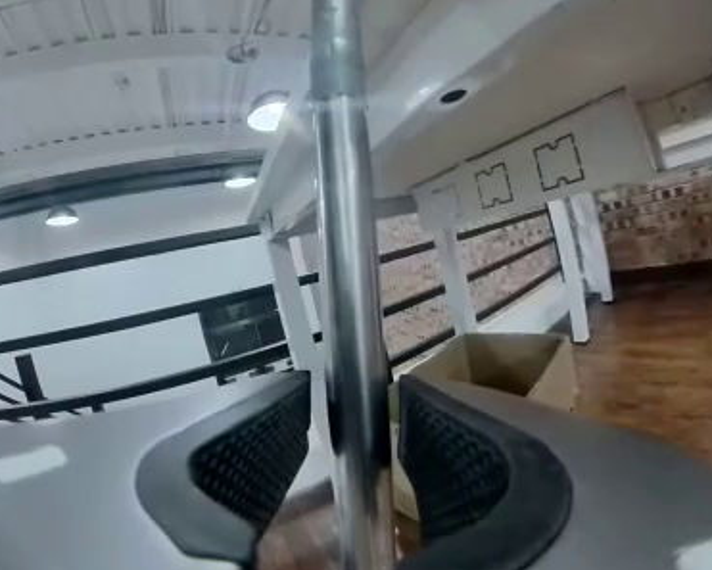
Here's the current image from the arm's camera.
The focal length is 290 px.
Input: camera-to-spot at column 198, row 41 minus camera-to-spot at column 622, row 235? Tell me briefly.
Output: Around 0.54m deeper.
Input: What is the distance between the camera and the spot at column 185, row 62? Tell me briefly.
Output: Its depth is about 1.97m.
Input: Find the distance between the spot at column 185, row 62 and the spot at column 198, row 41. Tell me briefly.
Output: About 0.25m apart.
Input: Depth of the spot at column 524, row 331 from the viewer? Tell me briefly.
Output: 1.23m, roughly.
Input: What's the distance from my viewpoint to the spot at column 534, row 194? Tell me briefly.
Output: Depth: 0.43m.
Input: checking depth order, the spot at column 542, row 365 or the spot at column 551, row 375 nearer the camera? Tell me briefly.
Output: The spot at column 551, row 375.
Input: How much is the distance from the spot at column 524, row 331 to the spot at column 534, row 194? Tell me briefly.
Output: I get 1.00m.
